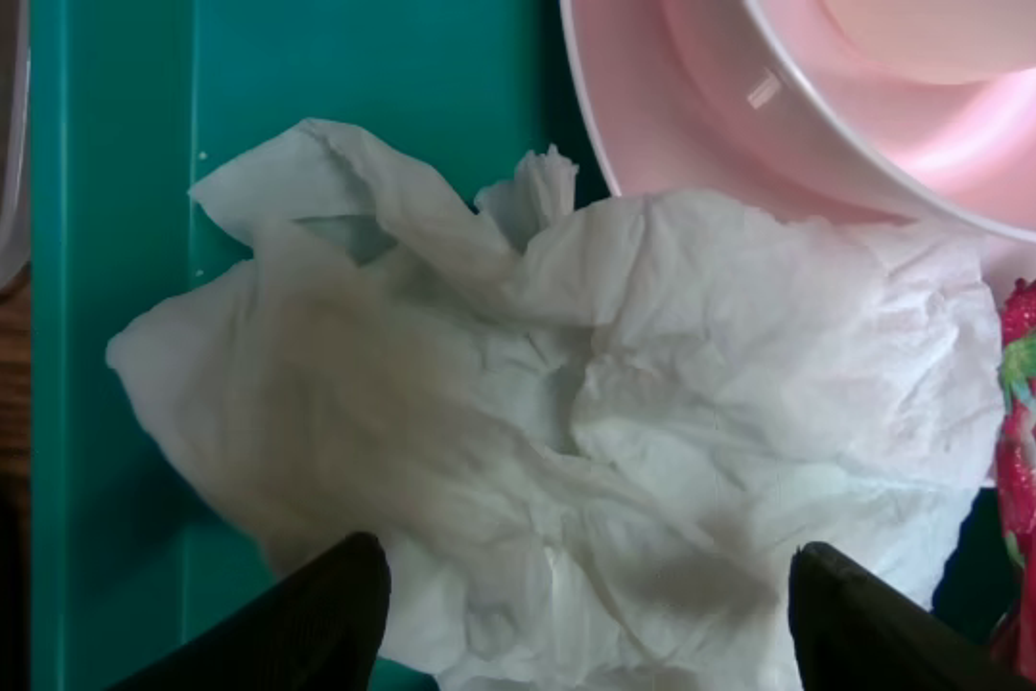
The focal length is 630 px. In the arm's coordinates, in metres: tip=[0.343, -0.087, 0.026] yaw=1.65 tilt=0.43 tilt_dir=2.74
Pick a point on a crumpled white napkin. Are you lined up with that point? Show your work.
Crumpled white napkin: at (574, 415)
Going straight down, the gripper lands at: (579, 552)
Gap right in the picture ≈ 0.000 m
Gap up in the picture ≈ 0.022 m
Picture right, in the arm's axes = (cos(yaw), sin(yaw)) = (cos(1.65), sin(1.65)) = (-0.079, 0.997)
Picture up, in the arm's axes = (-sin(yaw), cos(yaw)) = (-0.997, -0.079)
Move = gap right · picture right + gap up · picture up = 0.000 · (-0.079, 0.997) + 0.022 · (-0.997, -0.079) = (-0.022, -0.002) m
New position = tip + move = (0.343, -0.087) + (-0.022, -0.002) = (0.321, -0.089) m
Length of the move = √((-0.022)² + (-0.002)²) = 0.022 m
Lined up (within 0.02 m)? 0.022 ≥ 0.02, so no
